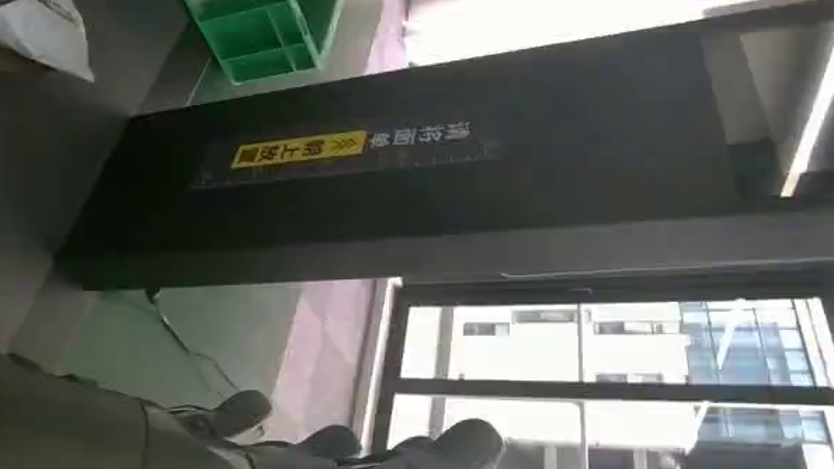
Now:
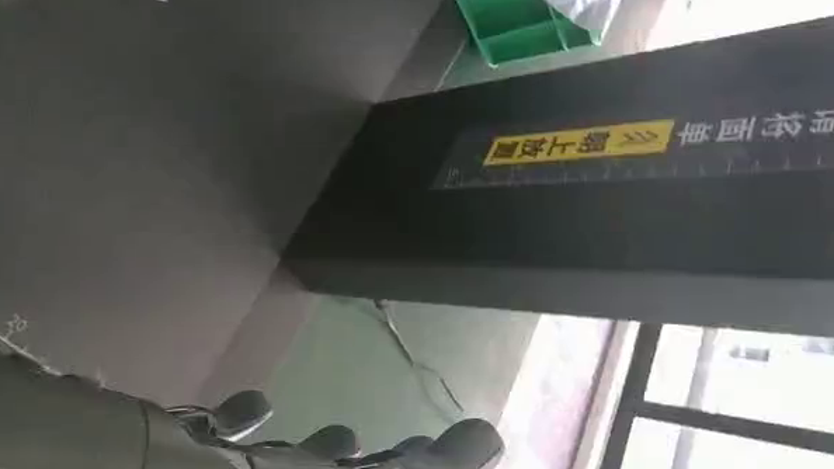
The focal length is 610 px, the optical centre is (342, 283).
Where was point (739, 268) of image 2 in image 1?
[409, 231]
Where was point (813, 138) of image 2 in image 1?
[447, 142]
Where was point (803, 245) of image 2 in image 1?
[444, 212]
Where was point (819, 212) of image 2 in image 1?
[451, 190]
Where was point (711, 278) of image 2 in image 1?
[393, 239]
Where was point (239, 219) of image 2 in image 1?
[10, 225]
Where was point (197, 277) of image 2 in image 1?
out of view
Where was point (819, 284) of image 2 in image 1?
[453, 236]
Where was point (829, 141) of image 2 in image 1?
[456, 144]
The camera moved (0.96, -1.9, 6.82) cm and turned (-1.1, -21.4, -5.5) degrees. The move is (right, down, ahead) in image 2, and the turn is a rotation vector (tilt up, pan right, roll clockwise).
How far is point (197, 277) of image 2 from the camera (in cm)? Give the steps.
In image 1: out of view, so can't triangulate
Depth ≈ 33.9 cm
